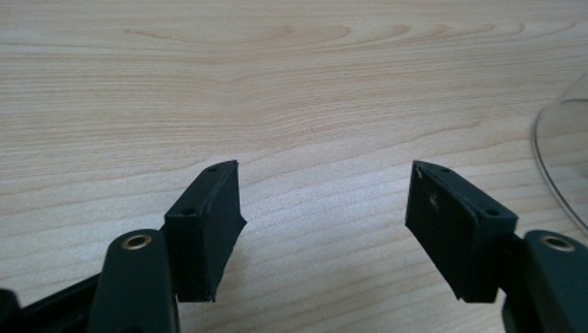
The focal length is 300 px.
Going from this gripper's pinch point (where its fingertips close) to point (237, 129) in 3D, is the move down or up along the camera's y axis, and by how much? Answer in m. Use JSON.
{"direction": "up", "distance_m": 0.026}

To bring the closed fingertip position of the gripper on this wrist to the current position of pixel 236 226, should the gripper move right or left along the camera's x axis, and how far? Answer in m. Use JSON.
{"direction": "left", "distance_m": 0.028}

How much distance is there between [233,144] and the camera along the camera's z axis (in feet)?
0.46

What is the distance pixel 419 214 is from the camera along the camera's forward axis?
0.09 meters

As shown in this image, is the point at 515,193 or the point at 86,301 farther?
the point at 515,193

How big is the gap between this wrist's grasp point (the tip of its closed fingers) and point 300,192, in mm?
22

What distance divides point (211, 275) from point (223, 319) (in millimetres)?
40

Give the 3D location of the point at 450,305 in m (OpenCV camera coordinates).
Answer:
(0.061, 0.055, 0.118)

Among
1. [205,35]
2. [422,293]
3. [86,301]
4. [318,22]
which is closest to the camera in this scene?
[86,301]

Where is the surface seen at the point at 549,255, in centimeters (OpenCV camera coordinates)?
(5.0, 1.7, 5.9)

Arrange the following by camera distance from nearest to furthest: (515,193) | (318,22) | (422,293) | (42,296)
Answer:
(42,296) < (422,293) < (515,193) < (318,22)

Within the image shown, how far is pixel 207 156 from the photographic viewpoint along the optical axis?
0.446 feet

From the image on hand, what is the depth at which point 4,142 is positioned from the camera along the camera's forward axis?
0.405 feet

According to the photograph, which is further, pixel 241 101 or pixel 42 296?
pixel 241 101

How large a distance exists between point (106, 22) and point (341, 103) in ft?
0.47

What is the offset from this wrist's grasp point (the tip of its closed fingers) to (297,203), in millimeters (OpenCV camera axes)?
(-8, 8, 17)

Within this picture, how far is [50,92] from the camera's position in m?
0.14

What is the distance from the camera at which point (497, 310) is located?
0.11m

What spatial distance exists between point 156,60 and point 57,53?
0.05 m

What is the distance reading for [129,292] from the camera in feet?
0.17

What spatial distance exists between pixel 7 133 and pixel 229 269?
11.0cm

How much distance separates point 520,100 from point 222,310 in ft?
0.72

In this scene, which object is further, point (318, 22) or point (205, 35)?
point (318, 22)

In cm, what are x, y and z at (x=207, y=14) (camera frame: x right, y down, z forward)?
(-5.6, -9.7, 19.2)

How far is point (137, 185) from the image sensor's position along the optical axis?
12.3cm

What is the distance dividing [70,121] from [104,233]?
59 mm

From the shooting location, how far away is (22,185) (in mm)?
115
